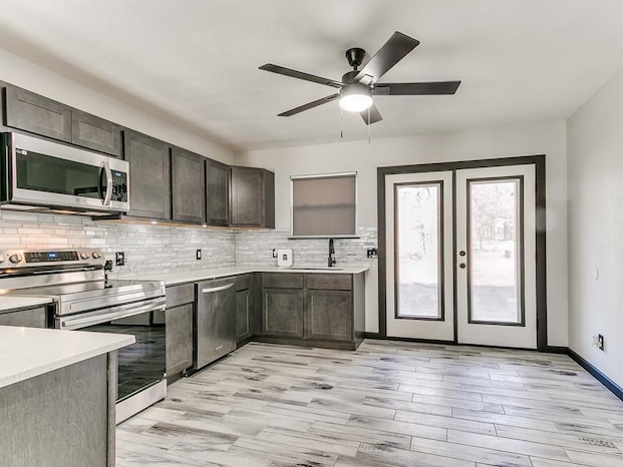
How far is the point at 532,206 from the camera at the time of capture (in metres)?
4.08

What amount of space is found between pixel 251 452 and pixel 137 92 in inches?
110

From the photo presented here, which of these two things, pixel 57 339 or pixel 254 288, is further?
pixel 254 288

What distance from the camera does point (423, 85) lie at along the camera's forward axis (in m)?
2.40

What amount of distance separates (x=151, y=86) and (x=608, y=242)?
377cm

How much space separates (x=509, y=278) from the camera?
4.18m

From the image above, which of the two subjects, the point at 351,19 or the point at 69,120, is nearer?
the point at 351,19

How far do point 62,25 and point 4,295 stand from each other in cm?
158

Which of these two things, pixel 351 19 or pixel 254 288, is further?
pixel 254 288

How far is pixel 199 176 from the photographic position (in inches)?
158

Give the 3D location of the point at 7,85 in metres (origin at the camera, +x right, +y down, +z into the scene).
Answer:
(-1.78, -0.86, 2.30)

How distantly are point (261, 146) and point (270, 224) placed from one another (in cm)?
102

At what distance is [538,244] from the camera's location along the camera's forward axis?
404 cm

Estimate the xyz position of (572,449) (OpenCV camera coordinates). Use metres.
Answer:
(1.45, 1.20, 2.15)

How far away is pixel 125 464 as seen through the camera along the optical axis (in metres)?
2.05

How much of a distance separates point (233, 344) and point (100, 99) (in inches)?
99.3

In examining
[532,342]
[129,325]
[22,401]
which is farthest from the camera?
[532,342]

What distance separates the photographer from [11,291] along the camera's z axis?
2.41 m

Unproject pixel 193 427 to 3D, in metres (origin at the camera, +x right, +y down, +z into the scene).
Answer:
(-0.75, 1.22, 2.46)

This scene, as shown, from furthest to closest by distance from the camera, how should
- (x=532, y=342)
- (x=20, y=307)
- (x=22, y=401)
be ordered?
1. (x=532, y=342)
2. (x=20, y=307)
3. (x=22, y=401)

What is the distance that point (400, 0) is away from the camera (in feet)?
6.57

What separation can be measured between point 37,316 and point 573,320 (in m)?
4.41

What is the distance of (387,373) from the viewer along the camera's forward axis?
342 centimetres
